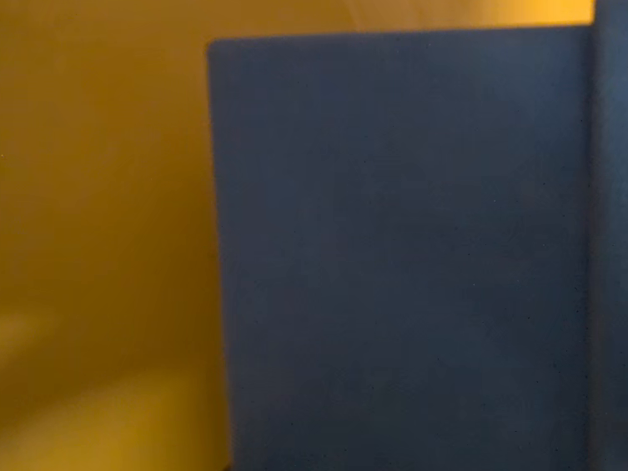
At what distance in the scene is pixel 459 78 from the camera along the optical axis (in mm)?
64

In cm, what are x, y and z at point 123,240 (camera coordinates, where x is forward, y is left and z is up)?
(12.9, 3.5, 0.0)

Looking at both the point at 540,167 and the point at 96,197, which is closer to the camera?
the point at 540,167

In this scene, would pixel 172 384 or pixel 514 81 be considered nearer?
pixel 514 81

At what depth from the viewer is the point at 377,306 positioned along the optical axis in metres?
0.074

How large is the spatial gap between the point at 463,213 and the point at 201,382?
0.309 ft

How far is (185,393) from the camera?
14.4cm

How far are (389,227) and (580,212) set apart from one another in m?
0.024

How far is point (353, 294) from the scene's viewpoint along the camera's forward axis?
75mm

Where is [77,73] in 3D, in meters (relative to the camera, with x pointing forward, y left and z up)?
(0.118, 0.040, 0.028)

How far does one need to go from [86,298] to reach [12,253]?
1.5 centimetres

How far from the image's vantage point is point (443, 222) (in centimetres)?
6.9

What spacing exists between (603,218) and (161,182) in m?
0.096

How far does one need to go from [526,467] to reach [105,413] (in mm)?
91

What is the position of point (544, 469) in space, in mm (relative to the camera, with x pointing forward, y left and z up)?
(69, -29, -28)

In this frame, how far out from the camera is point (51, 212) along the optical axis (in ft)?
0.396

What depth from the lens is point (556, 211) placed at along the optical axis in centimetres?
6.2

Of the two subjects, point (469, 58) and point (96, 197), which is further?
point (96, 197)

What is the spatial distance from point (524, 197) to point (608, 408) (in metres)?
0.026

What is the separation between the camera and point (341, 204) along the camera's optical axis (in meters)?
0.074

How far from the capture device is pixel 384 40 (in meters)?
0.067
